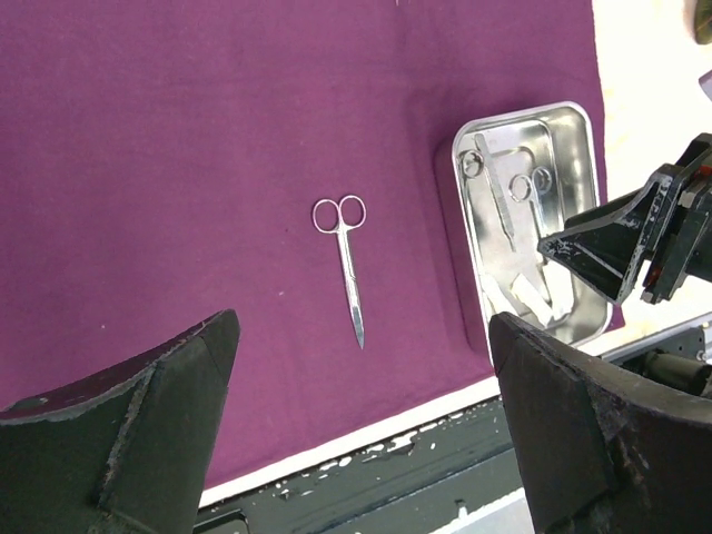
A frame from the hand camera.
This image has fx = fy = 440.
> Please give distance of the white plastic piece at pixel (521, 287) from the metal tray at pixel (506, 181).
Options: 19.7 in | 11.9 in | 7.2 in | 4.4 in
4.4 in
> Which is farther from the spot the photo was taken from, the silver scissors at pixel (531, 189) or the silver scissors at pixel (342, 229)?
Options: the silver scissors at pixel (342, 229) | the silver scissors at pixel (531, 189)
the silver scissors at pixel (531, 189)
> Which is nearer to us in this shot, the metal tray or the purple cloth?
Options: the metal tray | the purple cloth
the purple cloth
